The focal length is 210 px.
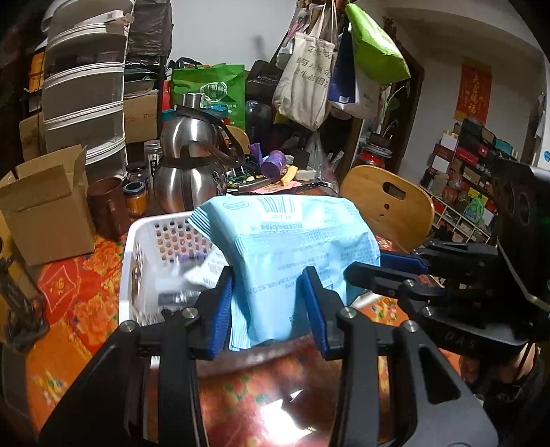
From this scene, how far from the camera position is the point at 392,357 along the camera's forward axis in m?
0.064

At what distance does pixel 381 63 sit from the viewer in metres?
0.528

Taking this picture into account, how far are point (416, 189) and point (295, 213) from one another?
74.0 centimetres

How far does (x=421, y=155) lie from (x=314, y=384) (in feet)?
10.669

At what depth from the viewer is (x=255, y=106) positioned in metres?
1.044

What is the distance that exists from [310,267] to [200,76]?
1055mm

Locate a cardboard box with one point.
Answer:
(48, 205)

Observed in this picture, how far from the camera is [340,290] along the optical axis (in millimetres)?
143

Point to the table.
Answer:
(76,295)

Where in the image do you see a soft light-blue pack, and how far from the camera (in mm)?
(295, 254), 125 mm

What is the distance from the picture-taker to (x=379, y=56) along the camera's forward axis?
1.627 ft

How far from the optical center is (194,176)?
1.264 feet

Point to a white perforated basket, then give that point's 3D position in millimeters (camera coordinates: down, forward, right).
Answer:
[135, 261], at (47, 215, -167)

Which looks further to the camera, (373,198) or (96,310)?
(373,198)

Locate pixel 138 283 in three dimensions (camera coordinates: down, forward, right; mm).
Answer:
(72, 206, -159)

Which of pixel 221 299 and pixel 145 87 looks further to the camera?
pixel 145 87

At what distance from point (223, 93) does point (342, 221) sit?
0.990m

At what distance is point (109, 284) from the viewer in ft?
0.937

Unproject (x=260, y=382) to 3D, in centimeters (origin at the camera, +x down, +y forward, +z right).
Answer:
(20.9, 22.3, -1.7)

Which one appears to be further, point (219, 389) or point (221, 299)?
point (219, 389)

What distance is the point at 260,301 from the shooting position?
0.344 ft
